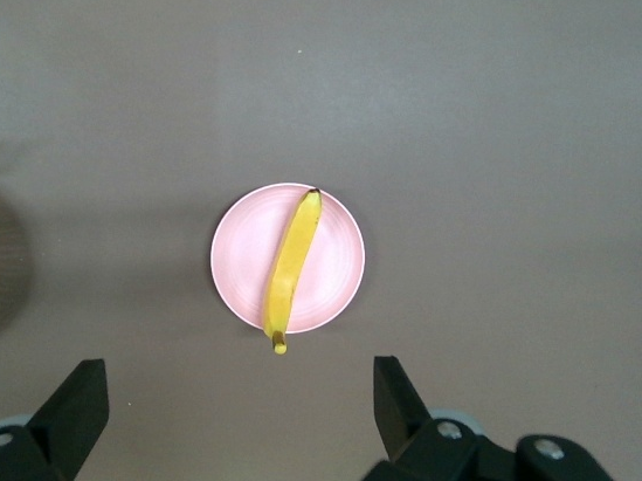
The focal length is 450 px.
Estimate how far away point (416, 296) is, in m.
0.611
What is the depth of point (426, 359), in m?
0.622
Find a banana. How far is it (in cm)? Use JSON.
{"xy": [299, 229], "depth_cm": 56.2}
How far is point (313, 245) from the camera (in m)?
0.593
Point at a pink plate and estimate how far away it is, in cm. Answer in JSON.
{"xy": [248, 235], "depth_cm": 59.2}
